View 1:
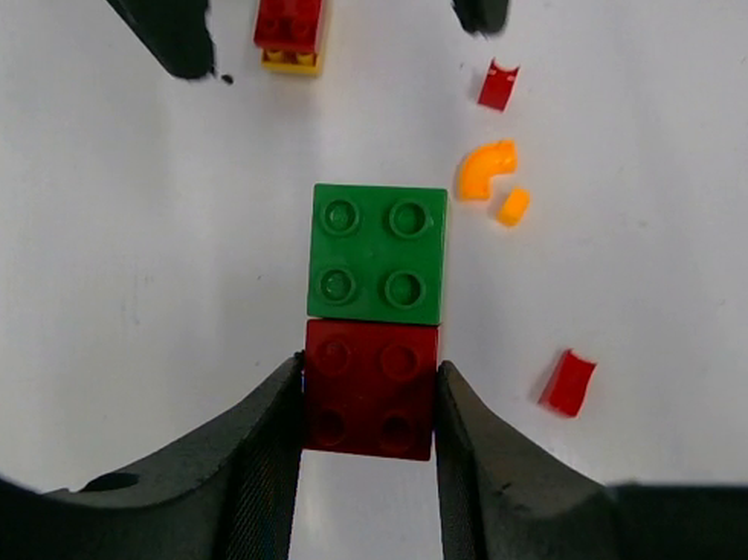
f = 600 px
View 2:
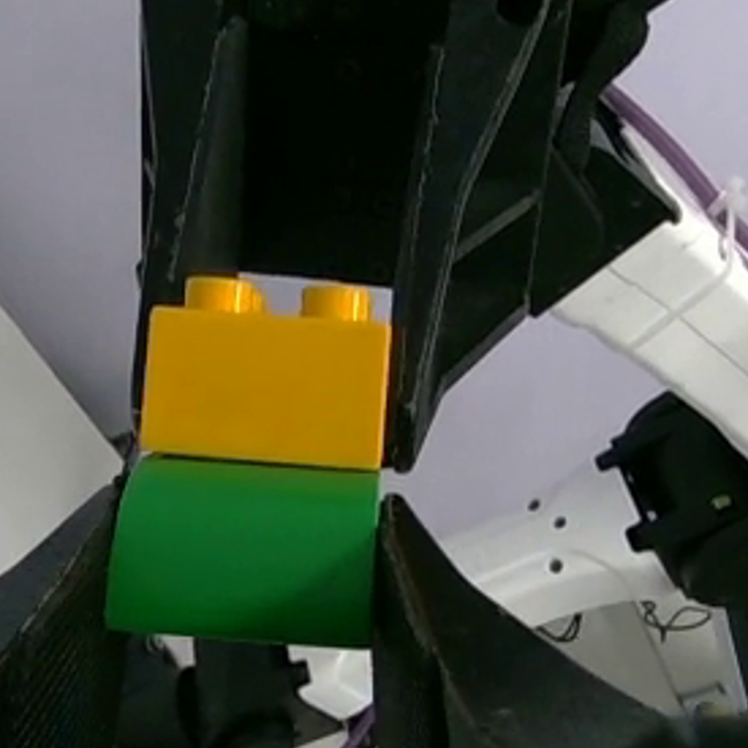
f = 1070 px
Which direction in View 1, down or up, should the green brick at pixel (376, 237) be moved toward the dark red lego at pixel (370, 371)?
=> Down.
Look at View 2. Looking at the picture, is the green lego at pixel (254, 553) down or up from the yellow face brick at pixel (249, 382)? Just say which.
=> Down.
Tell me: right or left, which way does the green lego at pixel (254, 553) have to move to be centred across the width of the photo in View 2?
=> Right.
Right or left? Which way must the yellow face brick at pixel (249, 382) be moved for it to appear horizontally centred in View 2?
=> Right.
